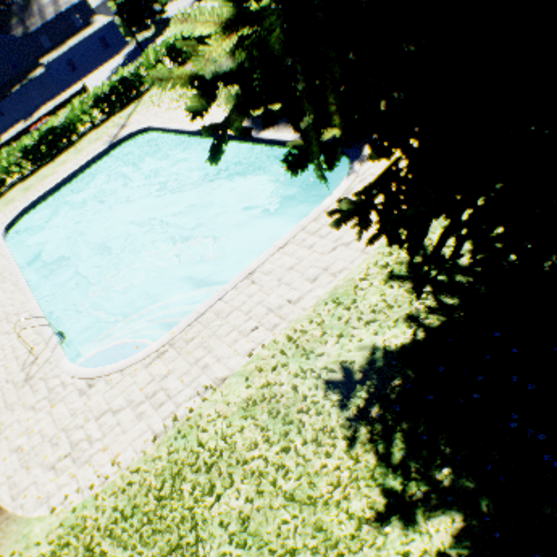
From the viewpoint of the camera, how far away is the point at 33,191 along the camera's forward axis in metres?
29.1

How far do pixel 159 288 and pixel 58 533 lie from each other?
430 inches

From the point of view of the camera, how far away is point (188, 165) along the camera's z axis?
27.3 m

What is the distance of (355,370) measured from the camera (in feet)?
28.7

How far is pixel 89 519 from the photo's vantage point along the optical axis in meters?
8.56

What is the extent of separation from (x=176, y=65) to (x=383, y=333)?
3461cm

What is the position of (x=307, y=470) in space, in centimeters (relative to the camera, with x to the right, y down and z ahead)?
(40, 286, 764)

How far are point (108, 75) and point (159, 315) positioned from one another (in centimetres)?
4543

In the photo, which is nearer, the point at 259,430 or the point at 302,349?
the point at 259,430

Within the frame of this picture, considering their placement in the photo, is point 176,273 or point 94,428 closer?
point 94,428

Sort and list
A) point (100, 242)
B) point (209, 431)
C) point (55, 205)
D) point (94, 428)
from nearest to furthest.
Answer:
point (209, 431), point (94, 428), point (100, 242), point (55, 205)

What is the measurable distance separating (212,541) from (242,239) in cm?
1236

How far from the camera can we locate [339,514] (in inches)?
273

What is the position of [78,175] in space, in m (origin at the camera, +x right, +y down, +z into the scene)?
(-11.40, -5.80, 28.35)

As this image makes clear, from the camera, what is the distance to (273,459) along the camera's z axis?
8.03 metres

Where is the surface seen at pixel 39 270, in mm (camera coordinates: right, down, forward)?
(-13285, -409, 27302)

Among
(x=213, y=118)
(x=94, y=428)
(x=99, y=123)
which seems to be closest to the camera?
(x=94, y=428)

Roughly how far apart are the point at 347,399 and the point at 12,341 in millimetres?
11646

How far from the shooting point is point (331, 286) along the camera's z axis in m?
10.7

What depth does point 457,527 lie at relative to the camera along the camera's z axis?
628cm

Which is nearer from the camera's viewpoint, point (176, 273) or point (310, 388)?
point (310, 388)

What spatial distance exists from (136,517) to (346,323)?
16.3 ft

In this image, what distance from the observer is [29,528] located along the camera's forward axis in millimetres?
8949
